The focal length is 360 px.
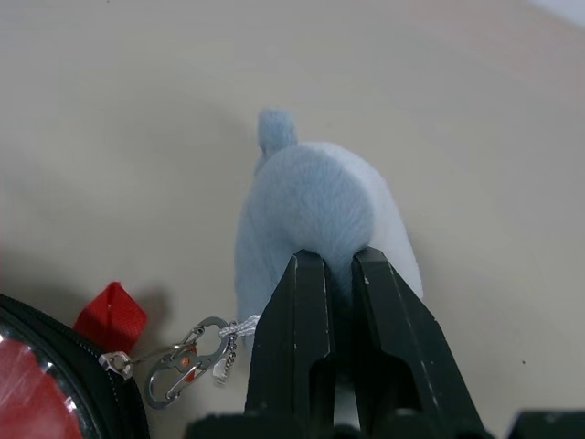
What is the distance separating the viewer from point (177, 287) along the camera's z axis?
0.17 m

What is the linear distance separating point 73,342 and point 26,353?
15 mm

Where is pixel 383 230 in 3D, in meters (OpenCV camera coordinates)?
(0.023, 0.003, 0.090)

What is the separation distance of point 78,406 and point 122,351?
0.03m

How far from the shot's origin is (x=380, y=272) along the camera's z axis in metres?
0.07

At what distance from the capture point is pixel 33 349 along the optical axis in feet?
0.43

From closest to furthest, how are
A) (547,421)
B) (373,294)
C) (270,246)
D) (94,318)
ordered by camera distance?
(547,421), (373,294), (270,246), (94,318)

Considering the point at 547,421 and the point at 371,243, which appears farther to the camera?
the point at 371,243

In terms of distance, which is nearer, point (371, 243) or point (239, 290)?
point (371, 243)

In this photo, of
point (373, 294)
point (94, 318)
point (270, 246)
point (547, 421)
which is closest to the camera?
point (547, 421)

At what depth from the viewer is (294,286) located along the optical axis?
7.2 cm

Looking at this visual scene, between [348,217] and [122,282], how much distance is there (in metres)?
0.14

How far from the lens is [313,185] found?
0.292 feet

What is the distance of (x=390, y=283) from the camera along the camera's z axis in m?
0.07

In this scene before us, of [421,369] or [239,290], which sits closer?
[421,369]

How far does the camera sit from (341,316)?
3.13 inches

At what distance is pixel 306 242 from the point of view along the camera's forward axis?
86 millimetres

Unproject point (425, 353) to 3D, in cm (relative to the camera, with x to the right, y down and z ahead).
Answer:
(2.3, 2.2, 6.1)

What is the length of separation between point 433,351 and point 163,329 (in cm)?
13.5

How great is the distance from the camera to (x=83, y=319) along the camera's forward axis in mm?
158

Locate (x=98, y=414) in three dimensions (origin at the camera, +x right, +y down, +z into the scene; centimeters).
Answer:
(-6.9, 7.0, 12.9)

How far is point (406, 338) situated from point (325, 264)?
0.078 ft
